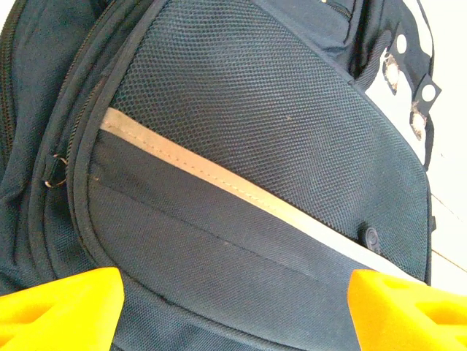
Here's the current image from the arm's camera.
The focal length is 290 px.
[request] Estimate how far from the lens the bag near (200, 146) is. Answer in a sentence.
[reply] Measured from the camera, the bag near (200, 146) is 13.1 cm away.
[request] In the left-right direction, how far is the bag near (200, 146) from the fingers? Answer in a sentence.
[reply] The left/right gap between the gripper fingers and the bag near (200, 146) measures 1.6 cm to the left.
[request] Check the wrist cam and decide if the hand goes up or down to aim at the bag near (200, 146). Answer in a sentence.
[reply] For pointing at the bag near (200, 146), the required shift in the wrist image is up.
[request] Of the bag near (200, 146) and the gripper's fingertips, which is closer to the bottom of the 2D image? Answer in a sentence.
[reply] The gripper's fingertips are nearer the bottom of the 2D image than the bag near (200, 146).
